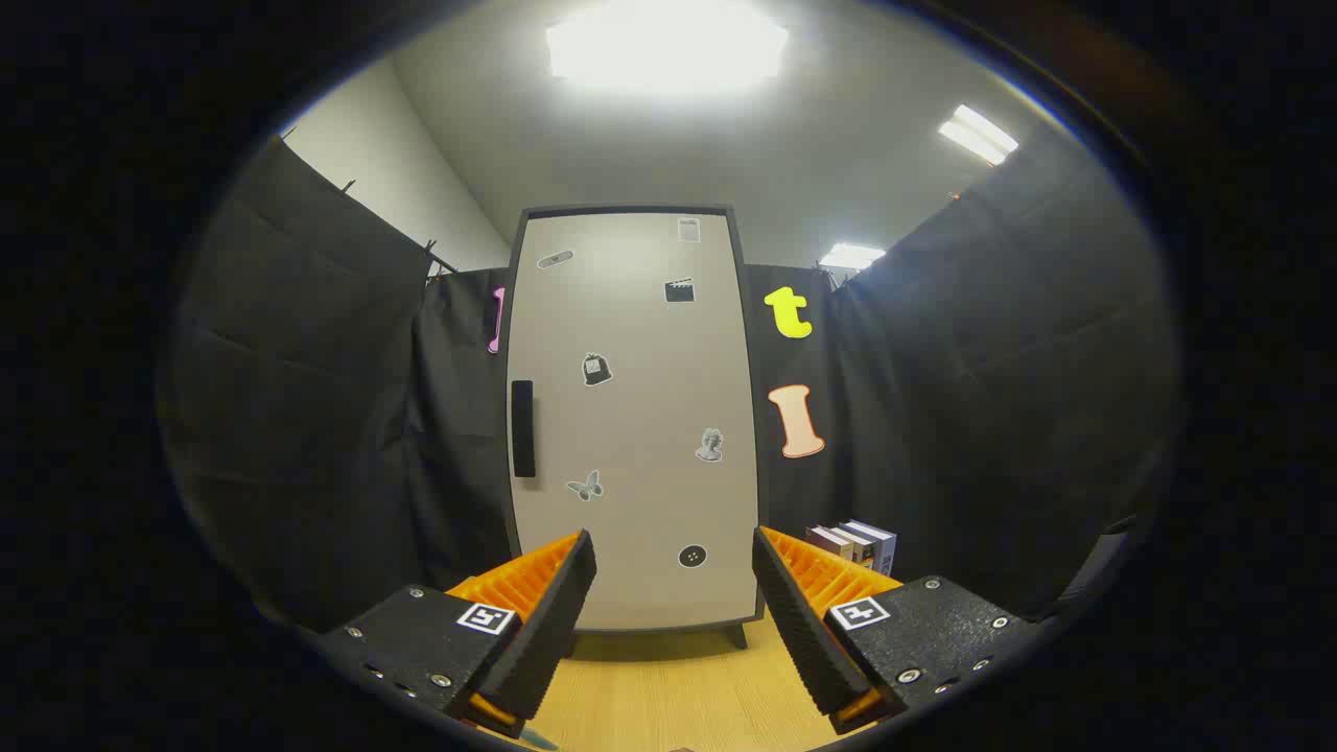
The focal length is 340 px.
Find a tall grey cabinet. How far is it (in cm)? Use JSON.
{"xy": [633, 419], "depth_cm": 45.2}
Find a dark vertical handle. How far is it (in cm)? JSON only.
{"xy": [522, 427], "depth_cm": 41.6}
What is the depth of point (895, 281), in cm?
89.1
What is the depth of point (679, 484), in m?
0.442
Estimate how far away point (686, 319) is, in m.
0.478
